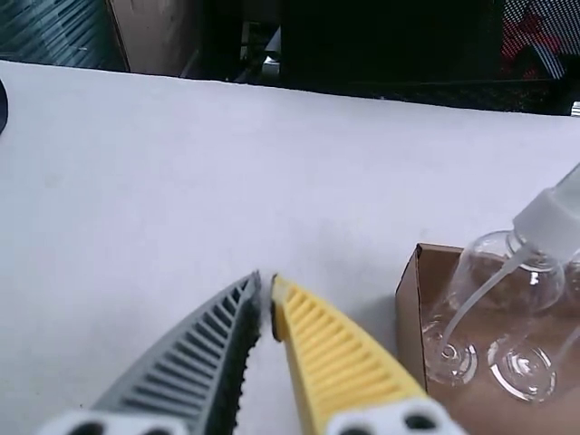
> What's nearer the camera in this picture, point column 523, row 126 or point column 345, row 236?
point column 345, row 236
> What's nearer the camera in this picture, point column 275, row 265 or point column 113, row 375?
point column 113, row 375
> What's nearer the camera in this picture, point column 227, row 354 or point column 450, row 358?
point column 227, row 354
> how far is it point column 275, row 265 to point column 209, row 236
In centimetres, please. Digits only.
5.0
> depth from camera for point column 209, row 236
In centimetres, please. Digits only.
28.6
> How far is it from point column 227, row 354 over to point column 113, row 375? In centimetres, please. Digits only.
15.9
